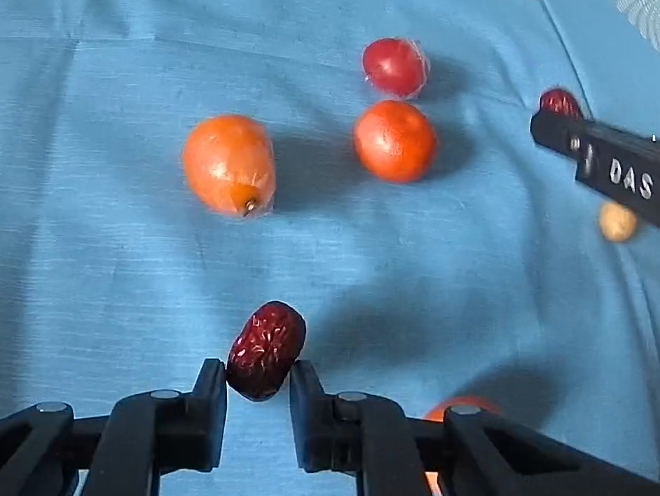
### To drag the red fruit @ (265,352) across to the oval orange fruit @ (225,156), does it go up or down in the image?
up

### To be centred horizontally in the shot, must the oval orange fruit @ (225,156) move to the right or to the left?
right

### Compared with 0.015 meters, is the oval orange fruit @ (225,156) wider?
yep

